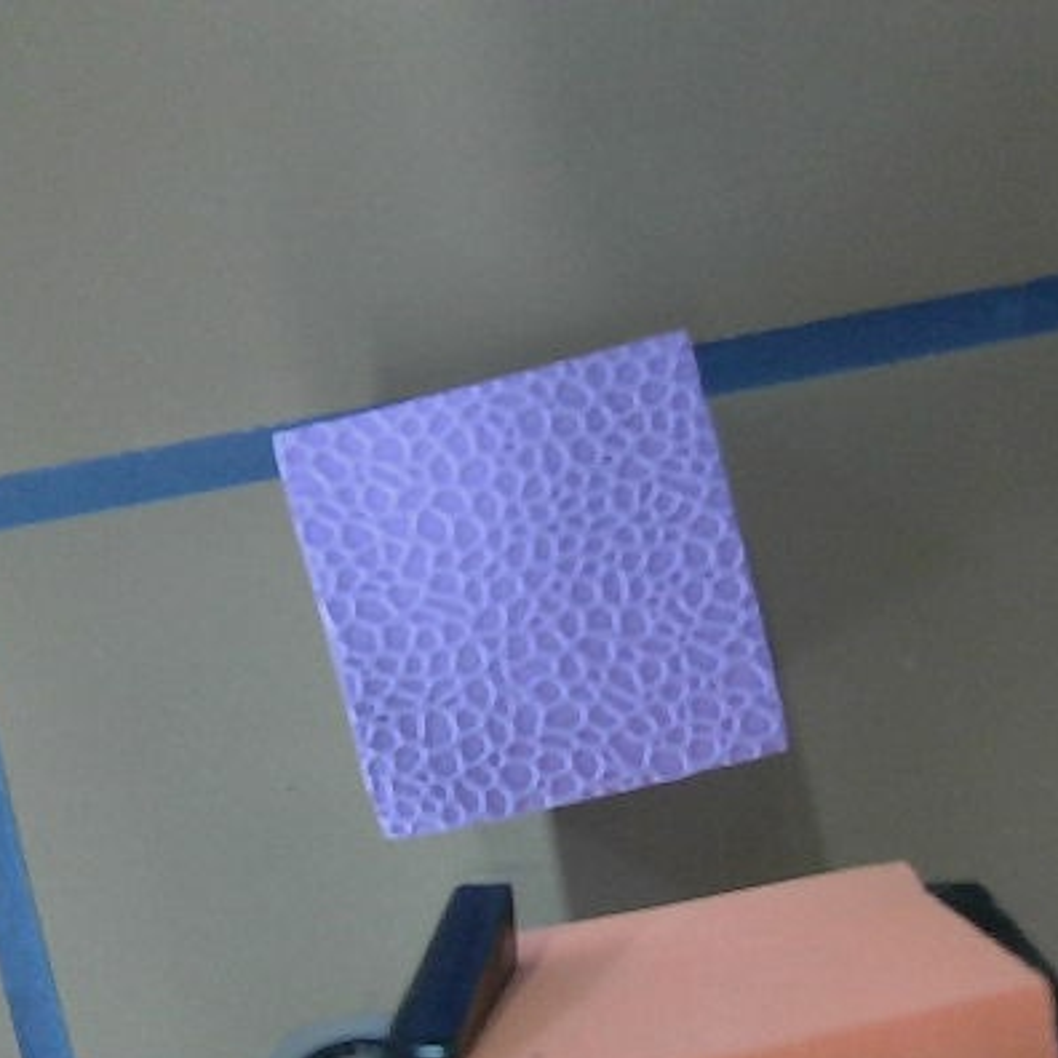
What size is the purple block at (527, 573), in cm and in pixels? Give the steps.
True span ~ 5.7 cm
Edge pixels: (480, 384), (584, 796)
Span in the image = sqrt((584 - 480)**2 + (796 - 384)**2) = 425 px
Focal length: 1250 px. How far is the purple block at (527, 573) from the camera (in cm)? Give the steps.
Depth = focal length * true span / span in the image = 1250 * 5.7 / 425 = 16.8 cm
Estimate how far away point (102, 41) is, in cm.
22.3
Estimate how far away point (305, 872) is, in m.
0.239
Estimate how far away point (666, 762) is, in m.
0.171
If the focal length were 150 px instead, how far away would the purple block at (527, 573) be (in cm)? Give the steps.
Depth = focal length * true span / span in the image = 150 * 5.7 / 425 = 2.0 cm
